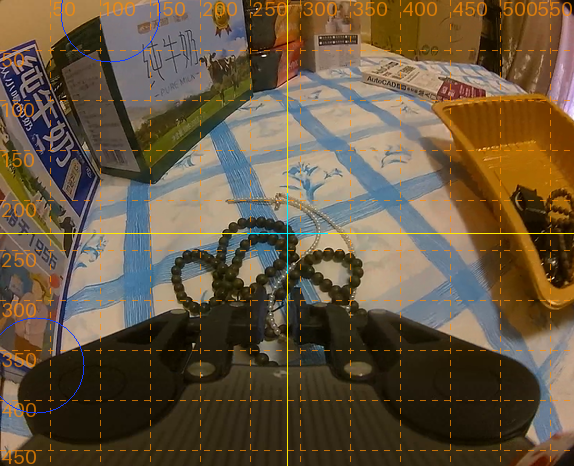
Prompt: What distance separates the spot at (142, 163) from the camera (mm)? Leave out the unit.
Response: 258

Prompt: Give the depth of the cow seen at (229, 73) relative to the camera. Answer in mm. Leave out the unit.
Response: 350

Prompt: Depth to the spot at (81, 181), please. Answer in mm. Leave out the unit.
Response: 255

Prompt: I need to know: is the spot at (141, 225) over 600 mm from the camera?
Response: Nope

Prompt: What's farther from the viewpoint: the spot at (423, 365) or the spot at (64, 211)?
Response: spot at (64, 211)

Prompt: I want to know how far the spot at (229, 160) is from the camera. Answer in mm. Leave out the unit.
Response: 292

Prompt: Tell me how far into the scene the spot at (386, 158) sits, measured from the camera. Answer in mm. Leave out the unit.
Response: 273

